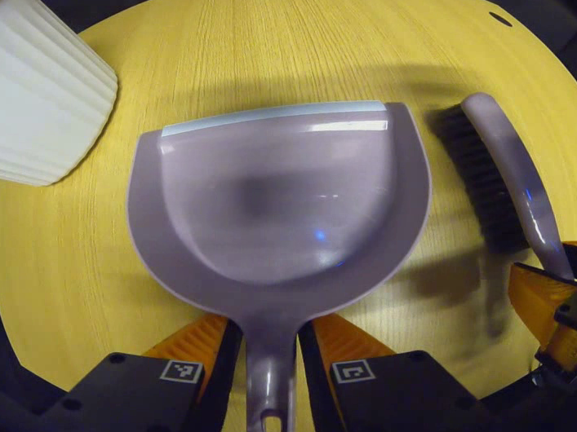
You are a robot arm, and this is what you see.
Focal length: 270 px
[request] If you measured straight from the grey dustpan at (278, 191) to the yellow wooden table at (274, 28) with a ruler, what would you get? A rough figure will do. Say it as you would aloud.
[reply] One hundred sixty-eight millimetres.
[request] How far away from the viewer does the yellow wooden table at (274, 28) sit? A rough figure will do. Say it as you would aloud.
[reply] One hundred seventy millimetres.
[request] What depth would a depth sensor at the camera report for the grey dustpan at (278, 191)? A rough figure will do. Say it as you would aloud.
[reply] One hundred forty-eight millimetres.
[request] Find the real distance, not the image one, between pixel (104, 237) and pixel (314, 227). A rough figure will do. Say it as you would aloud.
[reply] One hundred fifty-five millimetres.
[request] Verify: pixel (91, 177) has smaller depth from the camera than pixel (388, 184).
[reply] No.
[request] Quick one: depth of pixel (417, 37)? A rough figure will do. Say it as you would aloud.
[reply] One hundred sixty millimetres.
